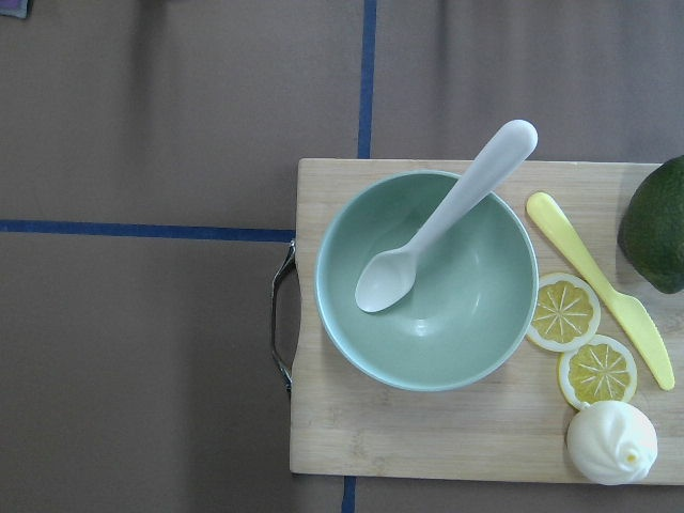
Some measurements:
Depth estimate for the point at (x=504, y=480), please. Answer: 36.5 centimeters
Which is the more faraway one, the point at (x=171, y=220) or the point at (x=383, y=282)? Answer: the point at (x=171, y=220)
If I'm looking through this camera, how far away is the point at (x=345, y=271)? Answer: 33.8 centimeters
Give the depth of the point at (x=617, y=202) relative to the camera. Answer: 37.4 centimeters
